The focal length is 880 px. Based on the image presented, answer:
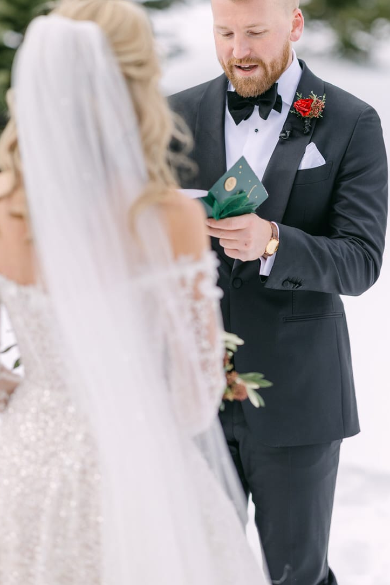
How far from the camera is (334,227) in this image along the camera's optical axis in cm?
263

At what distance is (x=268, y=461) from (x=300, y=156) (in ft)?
3.05

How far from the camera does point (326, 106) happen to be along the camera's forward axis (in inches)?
106

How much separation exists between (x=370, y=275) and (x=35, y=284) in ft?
3.90

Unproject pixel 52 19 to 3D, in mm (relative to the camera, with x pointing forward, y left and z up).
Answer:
(1766, 291, 556)

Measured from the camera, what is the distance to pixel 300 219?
265 centimetres

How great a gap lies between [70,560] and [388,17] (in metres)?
12.4

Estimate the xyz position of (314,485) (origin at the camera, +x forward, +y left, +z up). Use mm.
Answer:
(2711, -368, -592)

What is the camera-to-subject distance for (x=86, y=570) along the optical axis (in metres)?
1.87

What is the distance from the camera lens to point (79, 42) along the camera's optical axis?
174 cm

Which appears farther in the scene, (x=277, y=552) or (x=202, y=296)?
(x=277, y=552)

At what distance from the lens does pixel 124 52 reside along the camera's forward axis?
1786mm

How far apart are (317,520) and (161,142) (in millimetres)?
1426

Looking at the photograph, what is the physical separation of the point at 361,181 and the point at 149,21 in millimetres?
972

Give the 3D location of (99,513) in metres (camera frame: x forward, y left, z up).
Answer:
(1.88, 0.20, -0.47)

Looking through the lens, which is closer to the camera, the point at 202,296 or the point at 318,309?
the point at 202,296

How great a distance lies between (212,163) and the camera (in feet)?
8.93

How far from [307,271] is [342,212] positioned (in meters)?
0.25

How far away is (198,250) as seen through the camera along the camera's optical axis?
6.07ft

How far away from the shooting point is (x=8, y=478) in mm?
1951

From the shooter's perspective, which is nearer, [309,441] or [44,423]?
[44,423]
